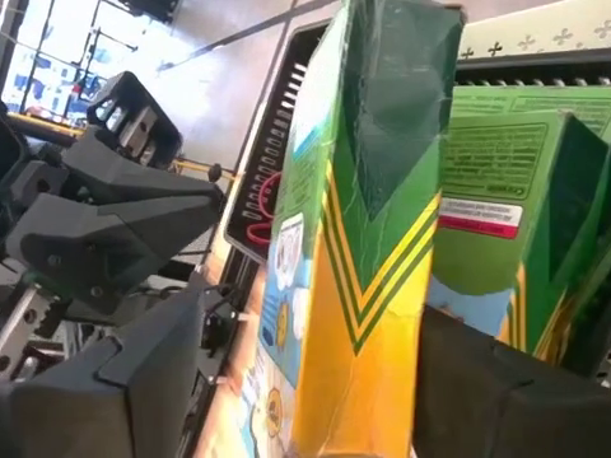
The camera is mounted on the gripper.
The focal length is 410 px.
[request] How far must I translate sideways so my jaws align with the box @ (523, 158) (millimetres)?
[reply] 56 right
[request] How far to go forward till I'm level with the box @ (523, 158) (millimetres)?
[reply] 6
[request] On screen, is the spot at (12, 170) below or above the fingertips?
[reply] above
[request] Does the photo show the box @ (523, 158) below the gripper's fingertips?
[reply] no
